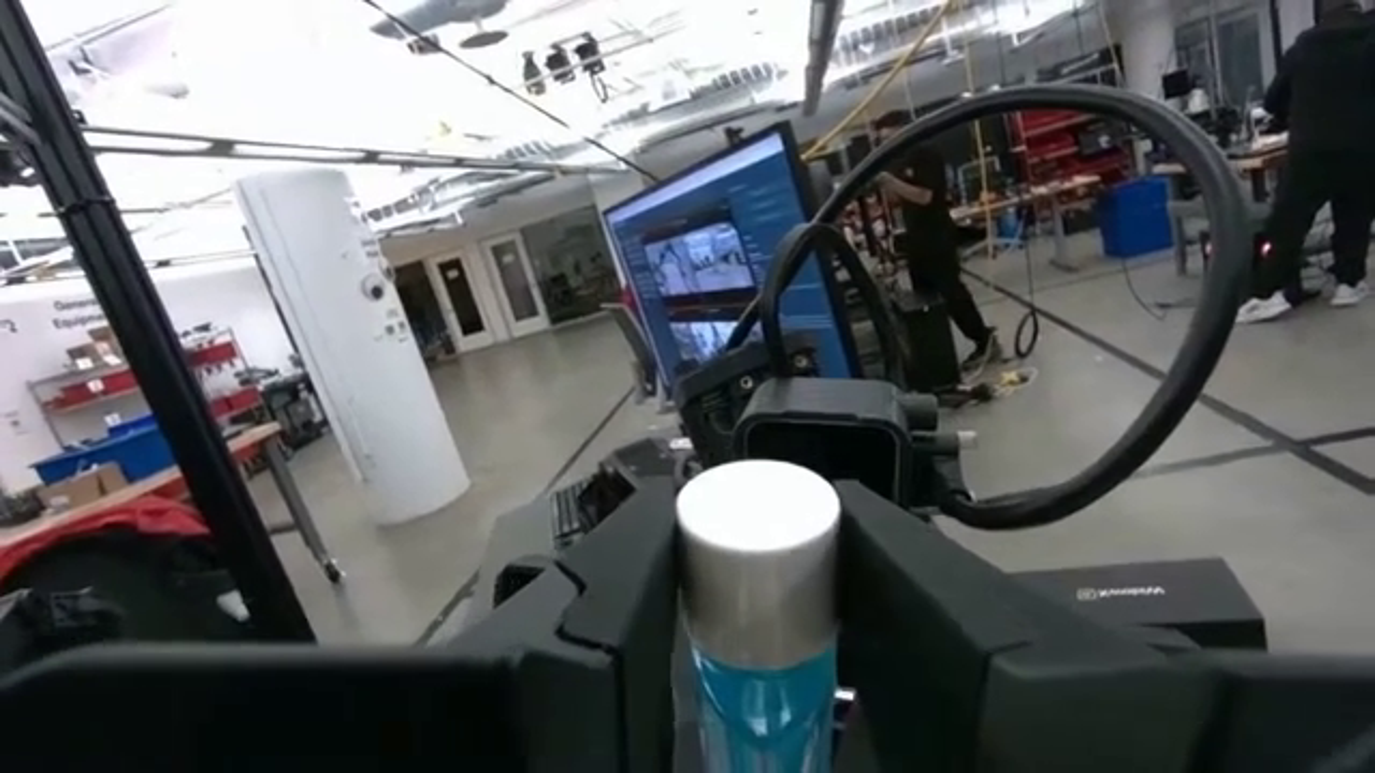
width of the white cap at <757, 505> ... 2 centimeters
